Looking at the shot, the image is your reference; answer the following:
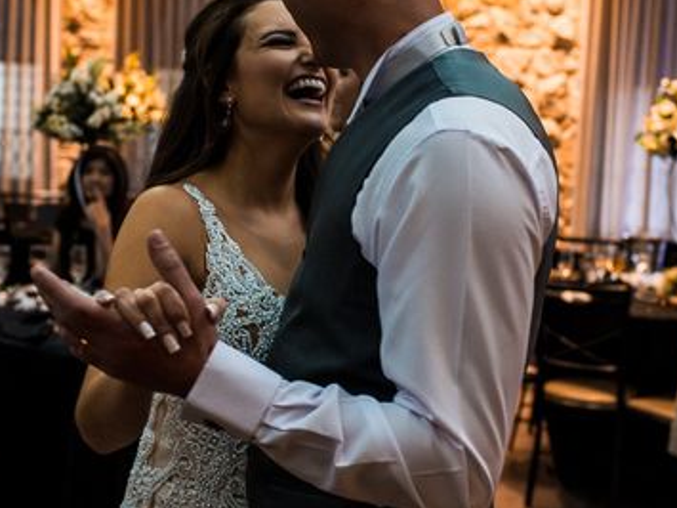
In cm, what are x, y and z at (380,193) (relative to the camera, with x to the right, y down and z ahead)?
(4, -6, 114)

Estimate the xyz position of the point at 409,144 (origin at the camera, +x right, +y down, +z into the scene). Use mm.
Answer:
(65, -101, 1126)

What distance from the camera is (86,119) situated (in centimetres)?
536

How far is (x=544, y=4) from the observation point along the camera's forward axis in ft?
28.8

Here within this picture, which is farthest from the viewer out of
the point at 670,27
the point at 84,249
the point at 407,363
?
the point at 670,27

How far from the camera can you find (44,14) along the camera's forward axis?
1030 centimetres

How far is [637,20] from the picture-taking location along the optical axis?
8294mm

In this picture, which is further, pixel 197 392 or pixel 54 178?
pixel 54 178

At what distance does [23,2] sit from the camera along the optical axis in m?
10.4

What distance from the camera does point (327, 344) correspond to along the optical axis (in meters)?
1.21

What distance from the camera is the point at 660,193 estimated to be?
27.0 ft

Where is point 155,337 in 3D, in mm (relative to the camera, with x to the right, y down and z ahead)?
(-163, 74, 1110)

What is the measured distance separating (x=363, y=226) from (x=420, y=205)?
0.30 feet

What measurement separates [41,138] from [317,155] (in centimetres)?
872

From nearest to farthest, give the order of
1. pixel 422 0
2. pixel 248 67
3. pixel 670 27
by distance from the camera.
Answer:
pixel 422 0 < pixel 248 67 < pixel 670 27

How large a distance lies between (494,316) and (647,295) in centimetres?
492

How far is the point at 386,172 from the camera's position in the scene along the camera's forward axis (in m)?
1.14

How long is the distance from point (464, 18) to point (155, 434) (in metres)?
7.60

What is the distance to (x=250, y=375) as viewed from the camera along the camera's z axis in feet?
3.75

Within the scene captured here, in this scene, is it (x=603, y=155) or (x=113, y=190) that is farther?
(x=603, y=155)

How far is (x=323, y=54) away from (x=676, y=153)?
18.0 feet

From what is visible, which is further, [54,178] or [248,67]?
[54,178]

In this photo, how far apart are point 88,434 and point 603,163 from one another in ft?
24.1
